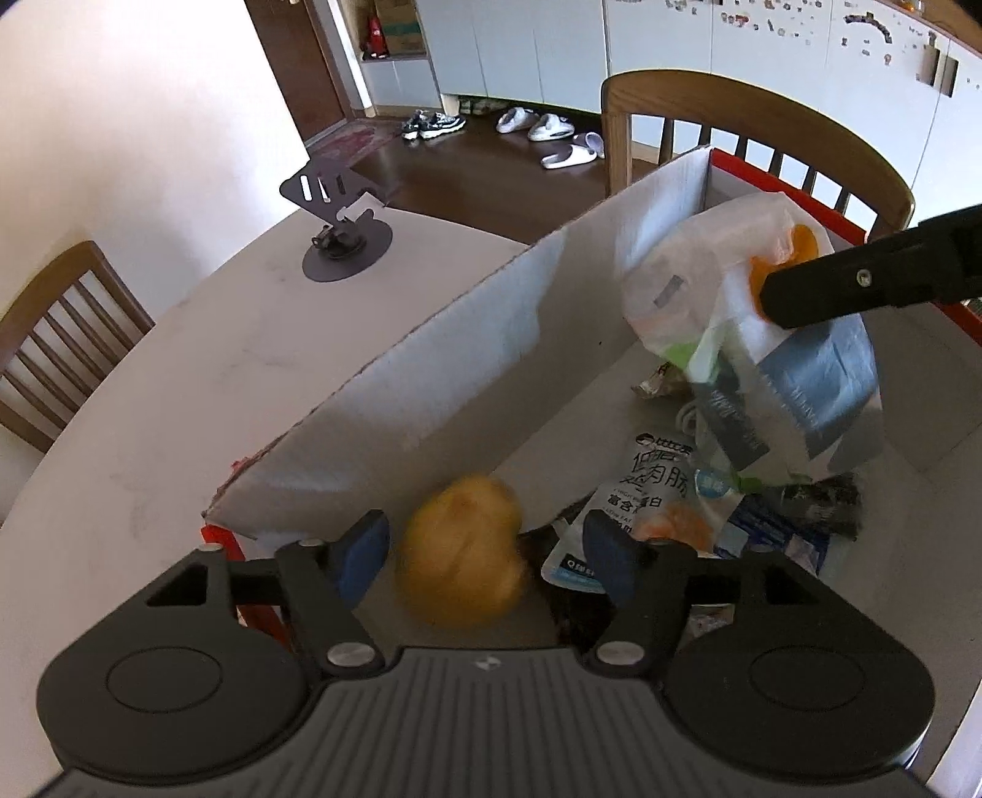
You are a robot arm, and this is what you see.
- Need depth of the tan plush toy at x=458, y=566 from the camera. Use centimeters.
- 16.7 centimeters
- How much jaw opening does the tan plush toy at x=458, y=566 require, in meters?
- 0.049 meters
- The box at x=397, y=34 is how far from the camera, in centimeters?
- 175.1 centimeters
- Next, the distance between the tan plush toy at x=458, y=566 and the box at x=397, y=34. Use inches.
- 102.1 inches
